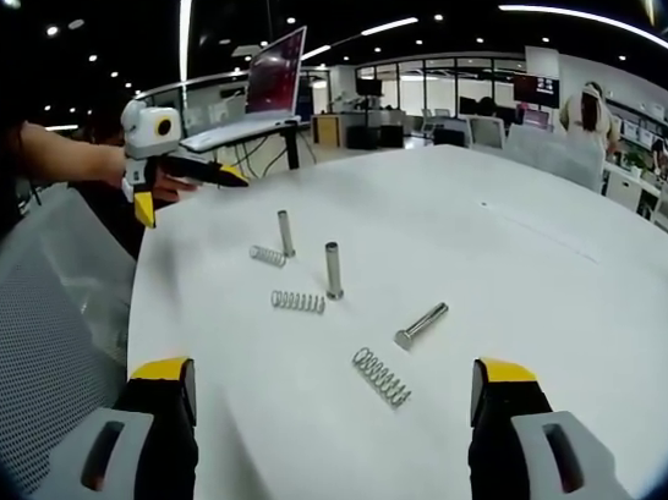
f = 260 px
In camera coordinates, the spring at pixel x=382, y=377 has a depth of 17 centimeters.
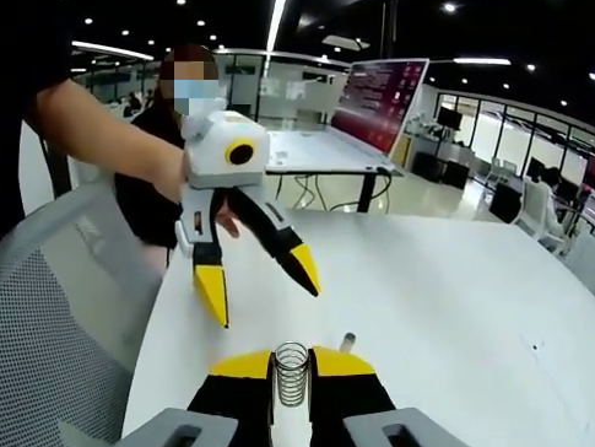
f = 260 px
In camera coordinates, point x=90, y=284 has a depth of 21 centimeters.
